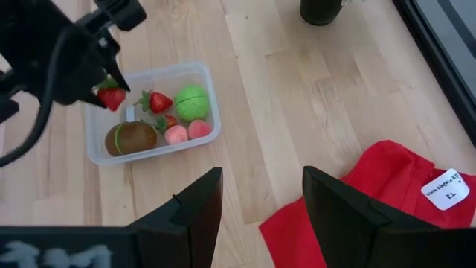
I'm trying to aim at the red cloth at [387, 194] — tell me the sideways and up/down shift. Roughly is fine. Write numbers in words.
Seventeen centimetres to the right, then twelve centimetres down
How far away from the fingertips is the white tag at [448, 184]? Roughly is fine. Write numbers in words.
Thirty-four centimetres
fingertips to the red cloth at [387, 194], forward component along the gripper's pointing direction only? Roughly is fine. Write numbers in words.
Sixteen centimetres
